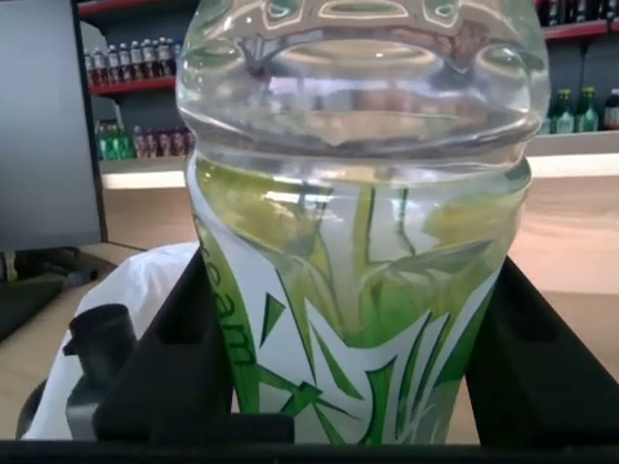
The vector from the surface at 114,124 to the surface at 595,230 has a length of 82.0 in.
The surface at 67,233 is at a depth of 19.9 in.
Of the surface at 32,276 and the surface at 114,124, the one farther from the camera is the surface at 114,124.
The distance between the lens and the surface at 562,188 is 17.9 in.
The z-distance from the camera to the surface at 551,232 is 18.6 in.
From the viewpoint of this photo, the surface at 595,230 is 18.0 in away.
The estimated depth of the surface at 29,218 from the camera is 19.9 in.
